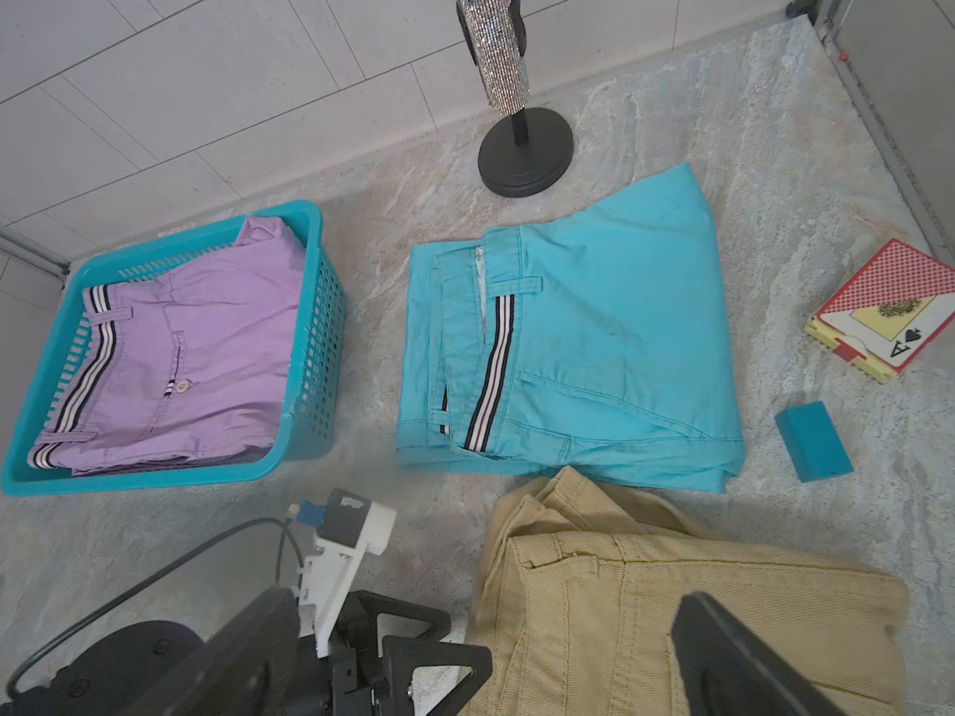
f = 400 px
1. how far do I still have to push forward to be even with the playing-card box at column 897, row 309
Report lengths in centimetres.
24.3
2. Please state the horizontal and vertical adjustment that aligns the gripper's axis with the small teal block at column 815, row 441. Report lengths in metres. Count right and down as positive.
[0.239, 0.093]
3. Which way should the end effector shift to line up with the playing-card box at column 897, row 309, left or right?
right
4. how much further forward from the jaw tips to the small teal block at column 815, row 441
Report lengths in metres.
0.183
